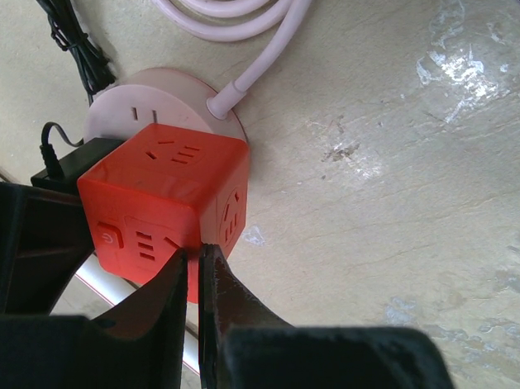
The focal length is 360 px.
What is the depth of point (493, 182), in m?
0.169
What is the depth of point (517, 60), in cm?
14.1
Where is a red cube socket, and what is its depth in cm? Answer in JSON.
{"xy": [163, 191], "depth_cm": 13.9}
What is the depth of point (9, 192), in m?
0.117
